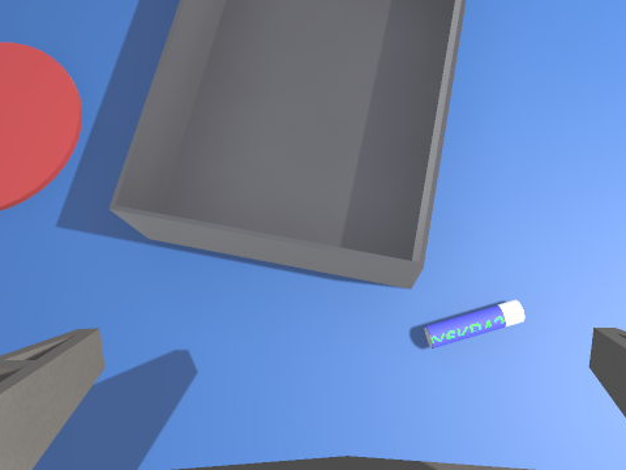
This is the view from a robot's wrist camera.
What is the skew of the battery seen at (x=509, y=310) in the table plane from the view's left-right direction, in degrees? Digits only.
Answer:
15
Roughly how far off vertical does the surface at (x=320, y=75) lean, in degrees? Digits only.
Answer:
90
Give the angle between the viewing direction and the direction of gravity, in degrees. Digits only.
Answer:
17
